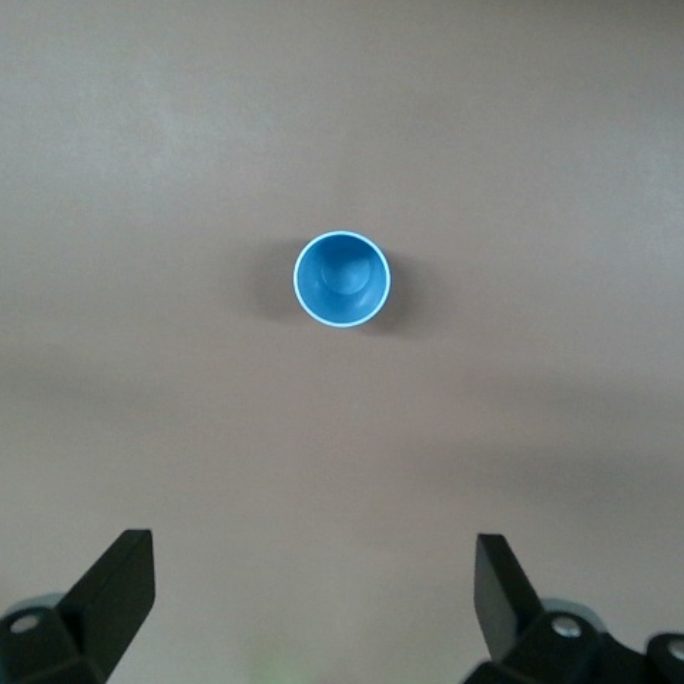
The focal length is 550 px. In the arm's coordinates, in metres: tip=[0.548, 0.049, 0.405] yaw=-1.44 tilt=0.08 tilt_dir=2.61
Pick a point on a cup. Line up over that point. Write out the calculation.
Cup: pixel (341, 280)
Spot straight below the gripper: (360, 332)
Gap right in the image ≈ -0.018 m
Gap up in the image ≈ 0.053 m
Image right, in the arm's axes = (cos(yaw), sin(yaw)) = (cos(-1.44), sin(-1.44)) = (0.130, -0.991)
Image up, in the arm's axes = (-sin(yaw), cos(yaw)) = (0.991, 0.130)
Move = gap right × image right + gap up × image up = -0.018 × (0.130, -0.991) + 0.053 × (0.991, 0.130) = (0.050, 0.025) m
New position = tip + move = (0.548, 0.049) + (0.050, 0.025) = (0.598, 0.074) m
Distance to move = √(0.050² + 0.025²) = 0.056 m
Lined up before the move (within 0.02 m)? 0.056 ≥ 0.02, so no
